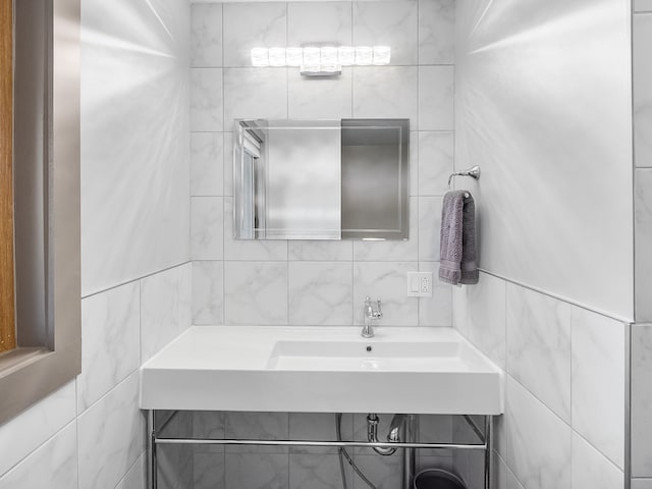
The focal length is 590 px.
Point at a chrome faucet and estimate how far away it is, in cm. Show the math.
Location: (370, 317)
Edges: (367, 337), (370, 297)
Span in pixels = sqrt((370 - 367)**2 + (337 - 297)**2) = 40 px
Real span ~ 17.0 cm
Depth = focal length * real span / span in pixels = 590 * 17.0 / 40 = 250.8 cm
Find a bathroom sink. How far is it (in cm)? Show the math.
Location: (321, 372)
Edges: (141, 369), (501, 375)
Span in pixels = sqrt((501 - 141)**2 + (375 - 369)**2) = 360 px
Real span ~ 129.1 cm
Depth = focal length * real span / span in pixels = 590 * 129.1 / 360 = 211.6 cm
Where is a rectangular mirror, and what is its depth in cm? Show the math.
Location: (321, 178)
Edges: (233, 180), (406, 176)
Span in pixels = sqrt((406 - 233)**2 + (180 - 176)**2) = 173 px
Real span ~ 77.8 cm
Depth = focal length * real span / span in pixels = 590 * 77.8 / 173 = 265.3 cm
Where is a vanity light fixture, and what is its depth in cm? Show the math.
Location: (321, 58)
Edges: (252, 59), (390, 57)
Span in pixels = sqrt((390 - 252)**2 + (59 - 57)**2) = 138 px
Real span ~ 61.6 cm
Depth = focal length * real span / span in pixels = 590 * 61.6 / 138 = 263.4 cm
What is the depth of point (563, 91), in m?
1.693
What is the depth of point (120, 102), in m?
1.988
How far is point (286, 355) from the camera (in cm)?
246.1
